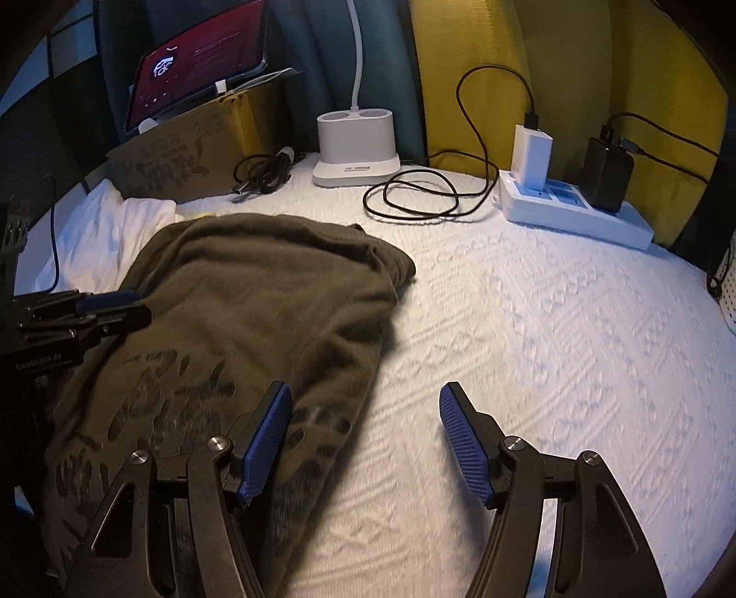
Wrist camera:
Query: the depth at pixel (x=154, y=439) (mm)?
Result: 101 mm.
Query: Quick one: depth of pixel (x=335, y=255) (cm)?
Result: 17.9 cm.
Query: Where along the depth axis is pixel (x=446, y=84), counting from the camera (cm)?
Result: 21.9 cm.
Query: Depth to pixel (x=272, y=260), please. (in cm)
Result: 18.1 cm.
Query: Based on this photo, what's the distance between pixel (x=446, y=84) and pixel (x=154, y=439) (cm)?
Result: 38.2 cm.
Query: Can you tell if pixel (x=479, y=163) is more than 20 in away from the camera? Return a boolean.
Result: False
